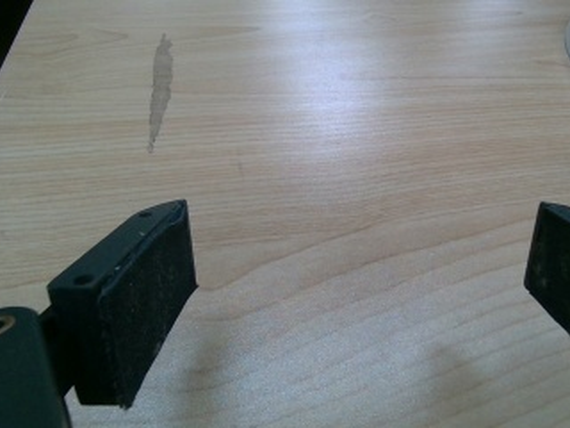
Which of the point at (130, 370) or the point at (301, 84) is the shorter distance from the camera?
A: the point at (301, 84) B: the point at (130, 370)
B
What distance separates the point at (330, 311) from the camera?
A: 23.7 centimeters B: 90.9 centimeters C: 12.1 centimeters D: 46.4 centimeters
C
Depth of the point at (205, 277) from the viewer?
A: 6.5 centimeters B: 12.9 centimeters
B
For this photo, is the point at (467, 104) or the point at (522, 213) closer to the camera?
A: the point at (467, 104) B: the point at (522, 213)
B
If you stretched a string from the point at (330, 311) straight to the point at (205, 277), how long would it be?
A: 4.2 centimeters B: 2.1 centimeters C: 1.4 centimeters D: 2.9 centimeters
A
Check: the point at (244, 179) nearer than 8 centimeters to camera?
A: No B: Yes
A
